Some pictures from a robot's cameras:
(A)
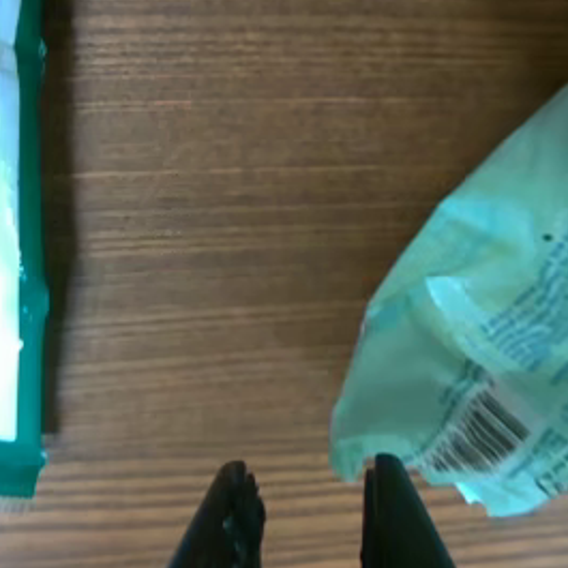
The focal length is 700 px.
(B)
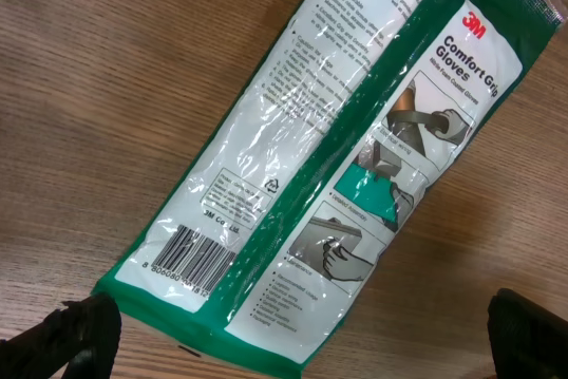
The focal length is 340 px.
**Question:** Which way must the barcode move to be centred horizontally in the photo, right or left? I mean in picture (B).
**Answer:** right

